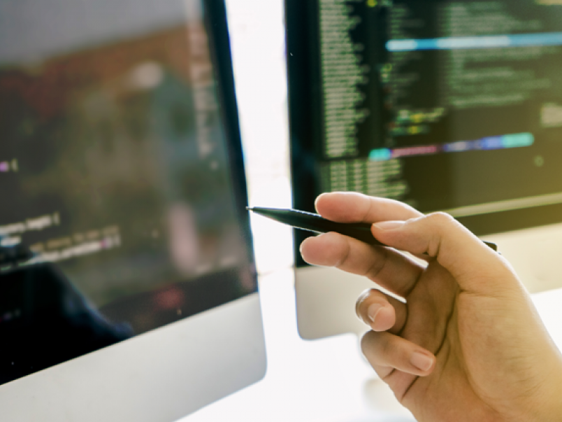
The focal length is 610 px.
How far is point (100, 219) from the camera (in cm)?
30.9
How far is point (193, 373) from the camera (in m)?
0.344
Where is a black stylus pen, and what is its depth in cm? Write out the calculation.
Location: (326, 225)
Endpoints: (247, 208), (498, 250)
Size in the image = sqrt((498 - 247)^2 + (250 - 208)^2) = 254 px
Physical size ≈ 13.5 cm
Depth = focal length * physical size / size in the image = 610 * 13.5 / 254 = 32.4 cm
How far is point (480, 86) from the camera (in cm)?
47.7
